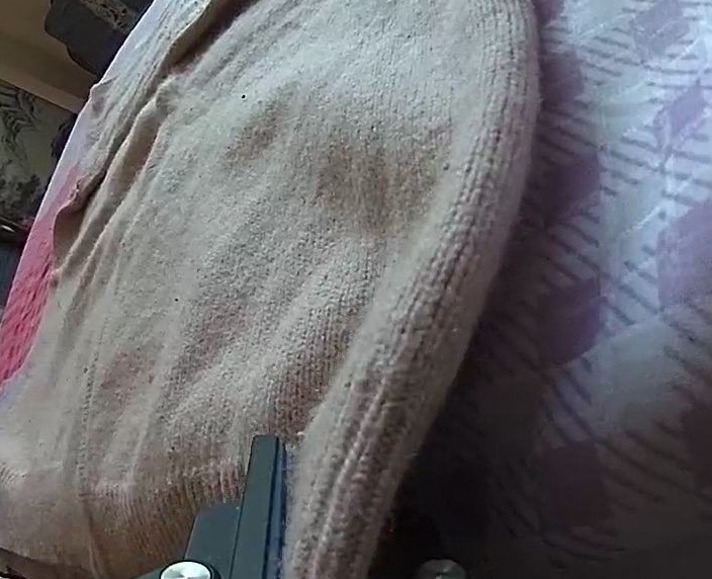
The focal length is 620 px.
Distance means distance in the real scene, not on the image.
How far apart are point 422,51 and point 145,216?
0.609ft

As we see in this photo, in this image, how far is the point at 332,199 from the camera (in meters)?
0.152

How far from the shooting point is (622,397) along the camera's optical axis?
82mm

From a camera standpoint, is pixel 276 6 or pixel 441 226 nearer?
pixel 441 226

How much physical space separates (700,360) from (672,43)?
0.058 metres

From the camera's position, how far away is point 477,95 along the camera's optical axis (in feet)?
0.379

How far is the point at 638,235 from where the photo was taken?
8.7cm

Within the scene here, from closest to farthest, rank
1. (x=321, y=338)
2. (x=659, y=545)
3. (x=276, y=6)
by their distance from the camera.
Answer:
1. (x=659, y=545)
2. (x=321, y=338)
3. (x=276, y=6)

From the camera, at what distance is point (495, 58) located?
0.384 ft

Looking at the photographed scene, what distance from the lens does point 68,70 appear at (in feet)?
7.304

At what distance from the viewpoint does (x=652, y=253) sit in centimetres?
8.4

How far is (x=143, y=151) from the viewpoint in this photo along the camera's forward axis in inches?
13.58

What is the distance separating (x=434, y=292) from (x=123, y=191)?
30.5cm

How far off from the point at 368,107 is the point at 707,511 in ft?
0.393

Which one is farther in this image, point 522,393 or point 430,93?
point 430,93

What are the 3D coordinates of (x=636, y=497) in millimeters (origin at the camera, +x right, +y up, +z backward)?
(40, -29, -79)

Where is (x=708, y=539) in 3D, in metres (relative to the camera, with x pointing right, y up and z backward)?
(0.050, -0.034, -0.072)
